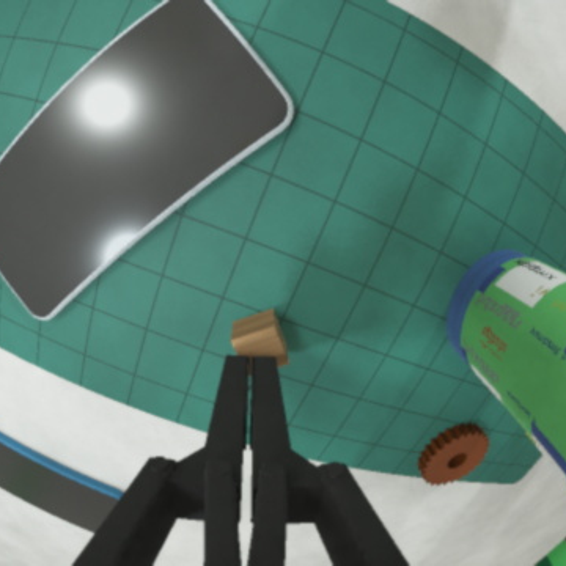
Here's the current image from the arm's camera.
Estimate the distance from the camera to the phone at pixel (123, 150). Use a full sentence.

The phone at pixel (123, 150) has a depth from the camera of 12.4 cm.

Quick one: is the gear leftward of the tool tip?

no

How far does the camera sit from the gear? Use a full sentence.

The distance from the camera to the gear is 17.5 cm.

In this image, how far are the gripper's fingertips from the cube? Tell me briefly.

Straight-line range from the fingertips to the cube: 1.5 cm.

